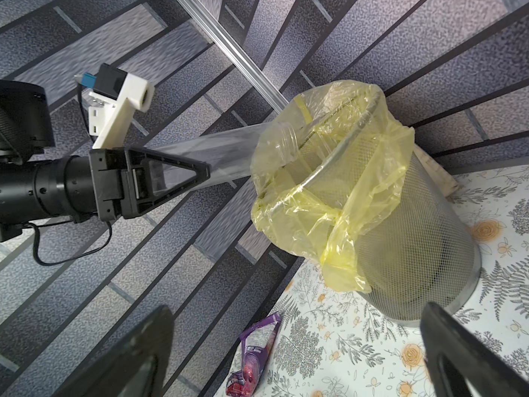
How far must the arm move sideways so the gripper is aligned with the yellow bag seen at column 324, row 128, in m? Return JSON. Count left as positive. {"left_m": -0.051}
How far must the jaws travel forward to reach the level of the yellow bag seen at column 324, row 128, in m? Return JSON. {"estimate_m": 0.380}
